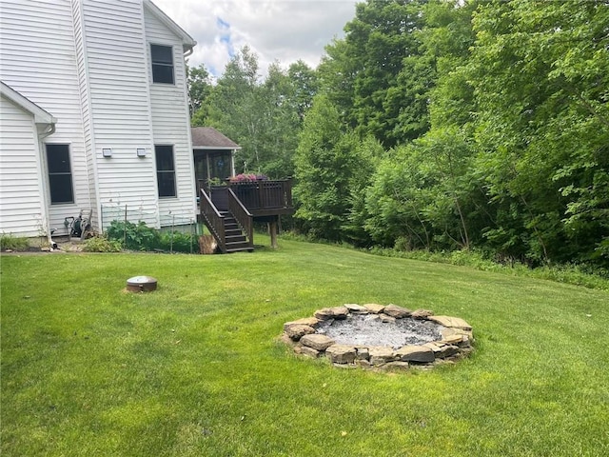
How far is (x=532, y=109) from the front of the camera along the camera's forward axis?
973 centimetres

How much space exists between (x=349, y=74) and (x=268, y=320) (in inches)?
1125

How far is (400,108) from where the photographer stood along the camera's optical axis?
85.3ft

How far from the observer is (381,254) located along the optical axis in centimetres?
1570

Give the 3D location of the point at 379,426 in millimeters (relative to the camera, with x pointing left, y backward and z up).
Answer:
(-522, -2803, -1381)

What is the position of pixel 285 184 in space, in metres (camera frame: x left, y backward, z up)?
(0.57, -12.28, 1.36)

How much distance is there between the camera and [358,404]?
3.06 meters

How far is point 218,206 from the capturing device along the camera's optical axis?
1224 centimetres

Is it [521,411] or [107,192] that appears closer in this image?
[521,411]

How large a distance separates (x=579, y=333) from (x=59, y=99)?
474 inches

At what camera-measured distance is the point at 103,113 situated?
10266 millimetres

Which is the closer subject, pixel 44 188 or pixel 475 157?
pixel 44 188

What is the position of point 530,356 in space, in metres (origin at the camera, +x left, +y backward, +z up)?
(-2.25, -3.99, -1.27)

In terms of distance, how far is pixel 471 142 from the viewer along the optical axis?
1293 centimetres

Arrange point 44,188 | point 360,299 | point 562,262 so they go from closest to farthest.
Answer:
point 360,299
point 44,188
point 562,262

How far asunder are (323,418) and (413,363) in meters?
1.23

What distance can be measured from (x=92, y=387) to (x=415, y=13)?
97.0ft

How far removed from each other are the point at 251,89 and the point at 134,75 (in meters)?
17.8

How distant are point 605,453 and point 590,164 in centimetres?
797

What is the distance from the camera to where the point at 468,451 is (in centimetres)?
255

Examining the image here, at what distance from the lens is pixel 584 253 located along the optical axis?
10523 mm

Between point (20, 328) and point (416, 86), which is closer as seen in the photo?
point (20, 328)

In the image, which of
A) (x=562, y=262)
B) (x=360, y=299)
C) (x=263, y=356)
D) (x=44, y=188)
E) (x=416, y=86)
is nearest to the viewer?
(x=263, y=356)
